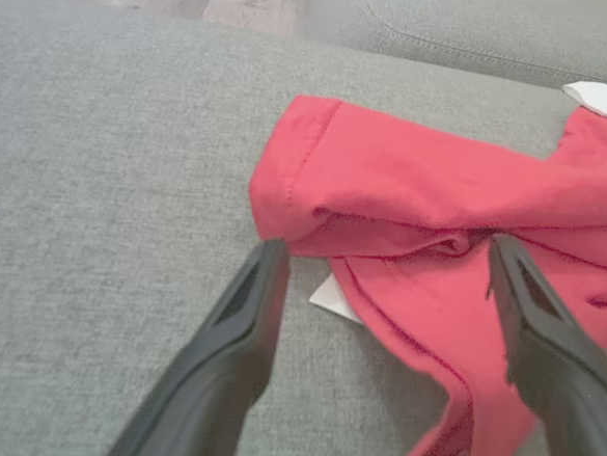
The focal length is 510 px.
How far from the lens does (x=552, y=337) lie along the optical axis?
2.95 inches

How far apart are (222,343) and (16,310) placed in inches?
3.64

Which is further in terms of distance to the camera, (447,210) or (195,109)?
(195,109)

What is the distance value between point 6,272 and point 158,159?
66mm

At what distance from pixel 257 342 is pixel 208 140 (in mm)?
146

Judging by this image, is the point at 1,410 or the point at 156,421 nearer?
the point at 156,421

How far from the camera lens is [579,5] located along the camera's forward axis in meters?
0.603

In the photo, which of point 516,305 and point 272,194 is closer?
point 516,305

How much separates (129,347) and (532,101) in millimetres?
280

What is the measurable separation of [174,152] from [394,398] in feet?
0.413

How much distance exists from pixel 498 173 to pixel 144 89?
0.160 metres

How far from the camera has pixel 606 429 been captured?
6.2 cm

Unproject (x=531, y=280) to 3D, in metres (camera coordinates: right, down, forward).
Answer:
(0.041, 0.010, 0.087)

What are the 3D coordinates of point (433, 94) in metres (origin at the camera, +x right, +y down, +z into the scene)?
(0.076, -0.079, 0.289)

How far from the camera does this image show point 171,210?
18.1 centimetres

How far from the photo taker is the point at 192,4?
52.05 inches

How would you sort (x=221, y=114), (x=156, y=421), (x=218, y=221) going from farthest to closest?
(x=221, y=114) > (x=218, y=221) > (x=156, y=421)

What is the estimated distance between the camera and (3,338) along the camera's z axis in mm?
141

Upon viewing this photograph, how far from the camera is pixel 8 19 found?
28.3 centimetres

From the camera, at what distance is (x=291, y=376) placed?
0.461 feet

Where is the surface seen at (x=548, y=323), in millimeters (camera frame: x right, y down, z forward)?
(40, 16, 78)

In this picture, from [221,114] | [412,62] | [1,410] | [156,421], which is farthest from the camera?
[412,62]

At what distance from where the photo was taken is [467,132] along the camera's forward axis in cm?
25.4
